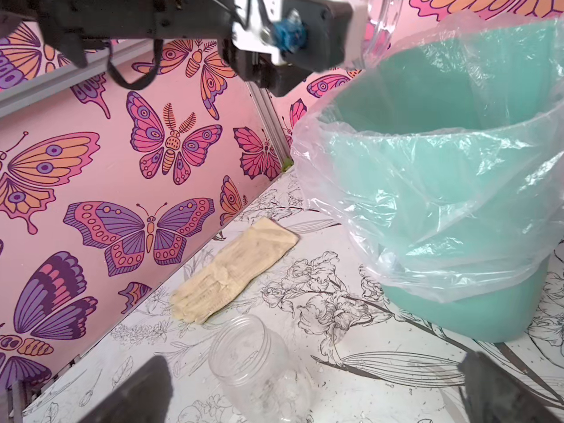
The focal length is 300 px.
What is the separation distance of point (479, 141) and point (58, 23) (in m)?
0.261

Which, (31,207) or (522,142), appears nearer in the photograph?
(522,142)

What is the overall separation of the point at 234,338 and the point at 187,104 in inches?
22.05

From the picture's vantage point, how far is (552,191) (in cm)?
17.5

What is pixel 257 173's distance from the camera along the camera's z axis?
0.872m

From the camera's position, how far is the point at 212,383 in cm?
44.0

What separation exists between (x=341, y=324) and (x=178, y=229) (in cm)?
48.8

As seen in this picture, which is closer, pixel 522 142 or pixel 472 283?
pixel 522 142

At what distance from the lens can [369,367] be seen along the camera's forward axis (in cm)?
35.7

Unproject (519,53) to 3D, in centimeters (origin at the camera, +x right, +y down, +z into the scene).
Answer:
(24.5, -15.2, 27.6)

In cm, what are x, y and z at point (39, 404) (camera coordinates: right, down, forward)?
(-39.7, 29.8, 55.7)

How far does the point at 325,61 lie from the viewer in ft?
0.526

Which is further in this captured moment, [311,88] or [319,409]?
[311,88]

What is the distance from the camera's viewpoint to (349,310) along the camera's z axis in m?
0.427

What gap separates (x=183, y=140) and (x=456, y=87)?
585mm

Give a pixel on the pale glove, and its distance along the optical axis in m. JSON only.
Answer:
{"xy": [233, 268], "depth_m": 0.595}

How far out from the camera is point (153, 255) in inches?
28.83

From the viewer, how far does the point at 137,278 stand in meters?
0.721

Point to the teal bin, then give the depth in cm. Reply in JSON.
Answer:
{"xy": [496, 318], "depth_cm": 28.0}
